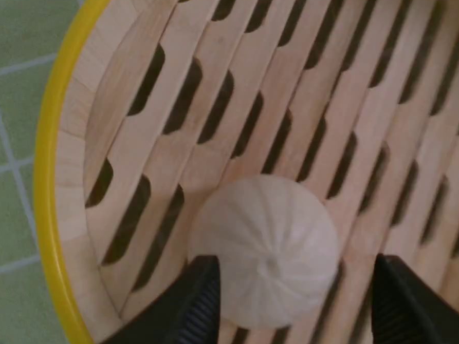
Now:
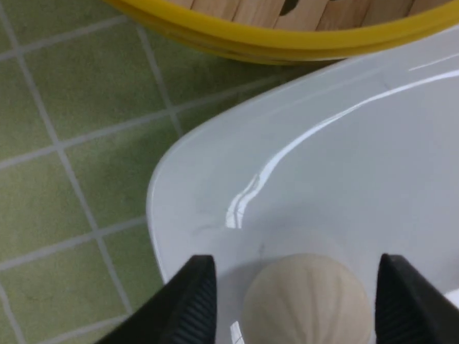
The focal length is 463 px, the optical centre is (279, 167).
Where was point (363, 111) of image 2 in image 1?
out of view
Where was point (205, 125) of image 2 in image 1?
out of view
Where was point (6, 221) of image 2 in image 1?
out of view
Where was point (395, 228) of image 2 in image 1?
out of view
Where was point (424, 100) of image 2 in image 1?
out of view
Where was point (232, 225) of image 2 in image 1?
out of view
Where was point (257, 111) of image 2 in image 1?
out of view
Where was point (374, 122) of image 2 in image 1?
out of view
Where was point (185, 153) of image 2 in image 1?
out of view
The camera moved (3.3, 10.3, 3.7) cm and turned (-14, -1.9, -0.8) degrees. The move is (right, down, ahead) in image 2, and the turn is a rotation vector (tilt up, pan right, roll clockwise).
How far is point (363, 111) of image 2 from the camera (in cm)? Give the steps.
Same point in image 1: out of view, so can't triangulate
Depth ≈ 19.4 cm
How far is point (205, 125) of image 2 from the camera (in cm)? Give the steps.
Same point in image 1: out of view, so can't triangulate
Depth ≈ 17.2 cm
